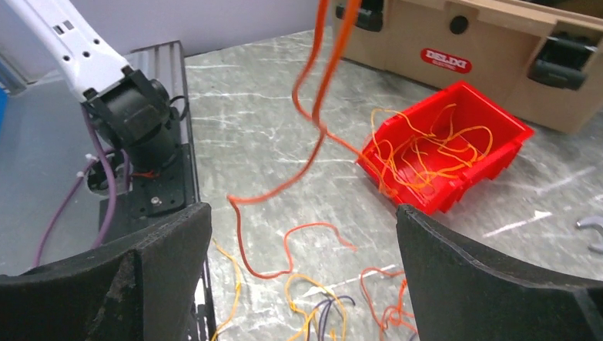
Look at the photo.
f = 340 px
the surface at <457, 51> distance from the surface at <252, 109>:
33 cm
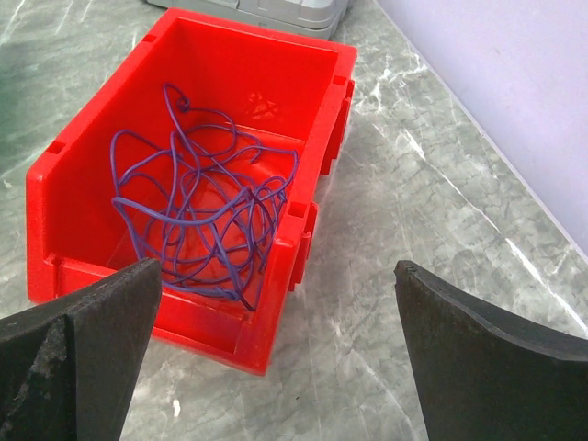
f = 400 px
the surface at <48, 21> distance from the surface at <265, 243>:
31 cm
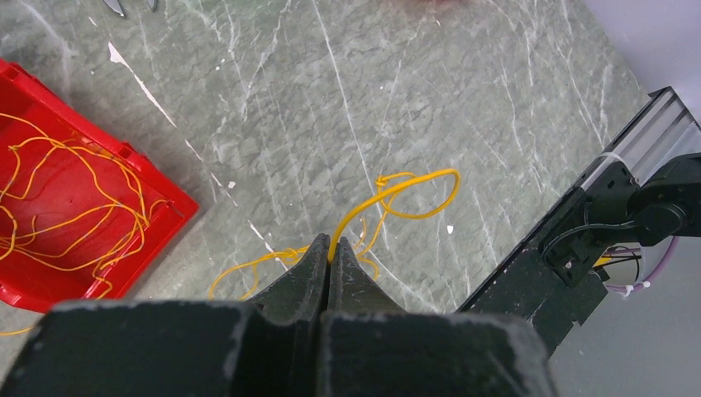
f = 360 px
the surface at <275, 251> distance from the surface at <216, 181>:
9 cm
